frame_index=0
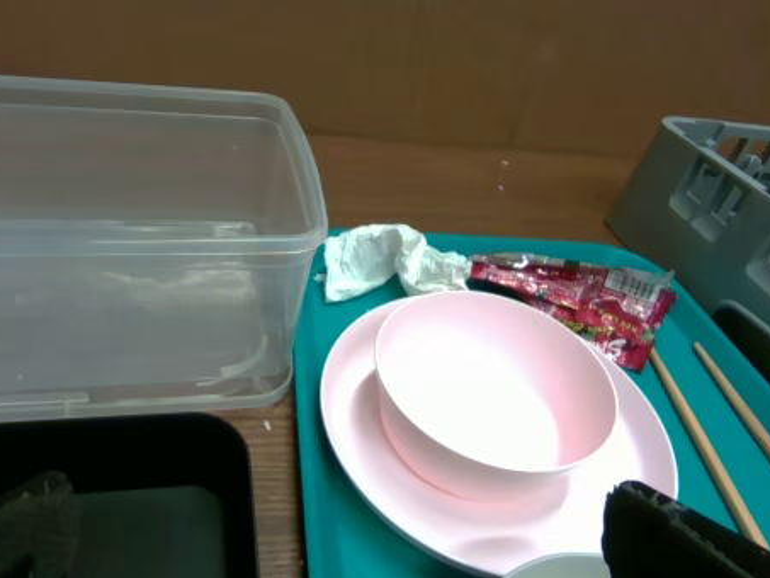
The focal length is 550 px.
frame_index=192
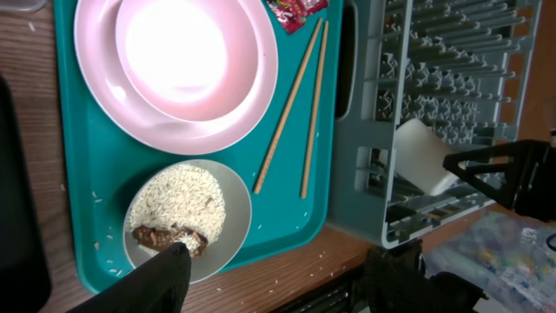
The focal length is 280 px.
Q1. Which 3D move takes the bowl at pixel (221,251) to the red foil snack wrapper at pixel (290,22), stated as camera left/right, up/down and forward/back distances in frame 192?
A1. 7.5 cm right, 25.7 cm up, 2.9 cm forward.

